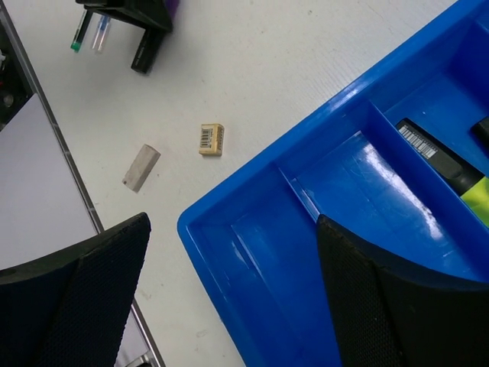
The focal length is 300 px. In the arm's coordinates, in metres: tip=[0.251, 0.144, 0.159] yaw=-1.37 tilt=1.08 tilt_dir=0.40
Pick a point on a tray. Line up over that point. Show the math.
Tray: pixel (228, 206)
Spot straight below the gripper: (292, 228)
Gap right in the image ≈ -0.042 m
Gap up in the image ≈ 0.017 m
Image right, in the arm's axes = (cos(yaw), sin(yaw)) = (cos(-1.37), sin(-1.37)) = (0.199, -0.980)
Image up, in the arm's axes = (-sin(yaw), cos(yaw)) = (0.980, 0.199)
Move = gap right * image right + gap up * image up = -0.042 * (0.199, -0.980) + 0.017 * (0.980, 0.199) = (0.008, 0.045) m
New position = tip + move = (0.251, 0.144) + (0.008, 0.045) = (0.259, 0.189) m
Distance to move = sqrt(0.008^2 + 0.045^2) = 0.046 m
Lined up before the move (within 0.02 m)? 0.046 >= 0.02, so no
